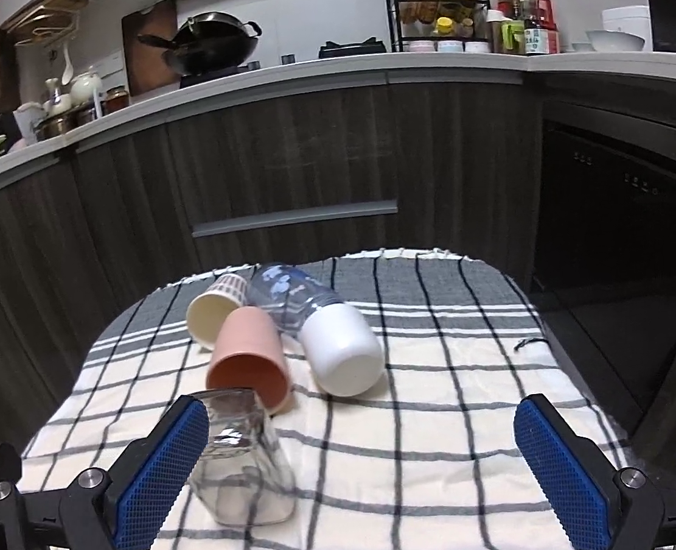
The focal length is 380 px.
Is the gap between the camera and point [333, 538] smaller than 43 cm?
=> Yes.
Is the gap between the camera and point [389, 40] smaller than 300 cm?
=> Yes.
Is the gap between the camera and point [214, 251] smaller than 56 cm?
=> No.
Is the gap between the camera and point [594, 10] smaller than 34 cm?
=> No.
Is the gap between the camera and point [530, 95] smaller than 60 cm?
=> No.
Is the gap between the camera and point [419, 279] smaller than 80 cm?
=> Yes.
